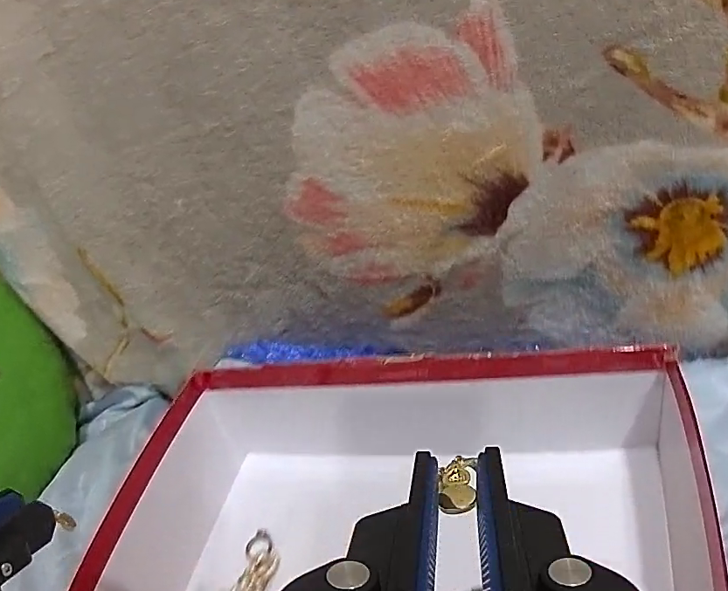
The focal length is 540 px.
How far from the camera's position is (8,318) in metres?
0.53

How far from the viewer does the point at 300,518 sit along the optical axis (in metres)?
0.36

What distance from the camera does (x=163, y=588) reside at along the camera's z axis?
1.016 ft

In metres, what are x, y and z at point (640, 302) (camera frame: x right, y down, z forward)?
(0.186, 0.003, 0.334)

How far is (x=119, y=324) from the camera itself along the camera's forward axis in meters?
0.51

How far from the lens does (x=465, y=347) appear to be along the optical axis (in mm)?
417

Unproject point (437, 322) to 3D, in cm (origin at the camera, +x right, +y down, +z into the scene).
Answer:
(5.5, 2.0, 40.5)

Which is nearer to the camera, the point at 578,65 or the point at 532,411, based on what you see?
the point at 578,65

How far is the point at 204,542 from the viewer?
1.172ft

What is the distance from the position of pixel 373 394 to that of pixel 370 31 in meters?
0.22

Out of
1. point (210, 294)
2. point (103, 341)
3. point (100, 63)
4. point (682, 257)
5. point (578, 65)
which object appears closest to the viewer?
point (578, 65)

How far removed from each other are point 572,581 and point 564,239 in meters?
0.29

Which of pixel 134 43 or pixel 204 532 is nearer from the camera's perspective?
pixel 134 43

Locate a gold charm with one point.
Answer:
(454, 492)

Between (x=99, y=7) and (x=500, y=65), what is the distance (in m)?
0.27

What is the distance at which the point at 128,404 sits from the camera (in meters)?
0.55

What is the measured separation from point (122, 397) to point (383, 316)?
1.110 ft

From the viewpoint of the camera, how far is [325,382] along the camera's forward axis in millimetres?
353
